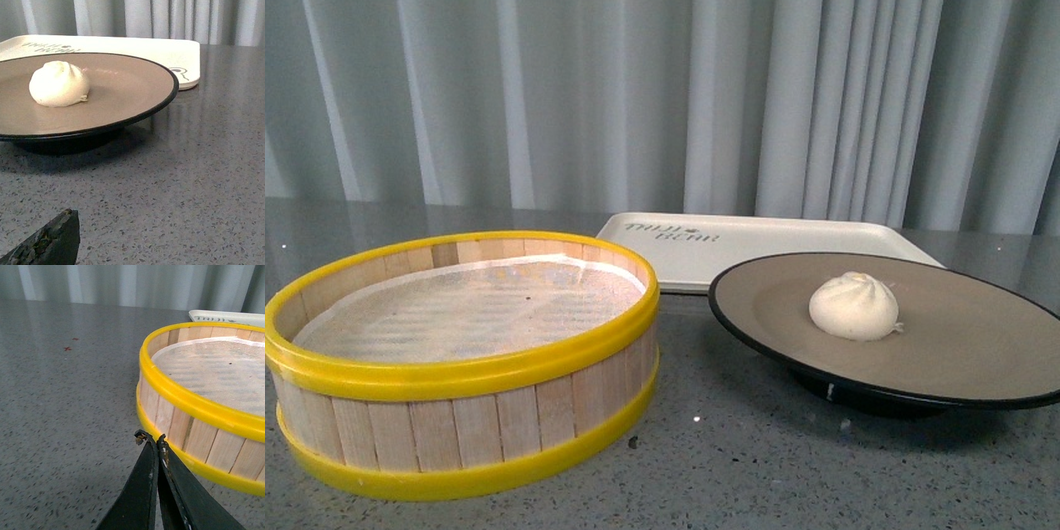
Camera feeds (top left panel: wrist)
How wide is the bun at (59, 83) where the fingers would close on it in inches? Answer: 2.2 inches
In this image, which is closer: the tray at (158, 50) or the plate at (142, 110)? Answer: the plate
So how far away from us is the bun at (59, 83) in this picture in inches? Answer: 11.4 inches
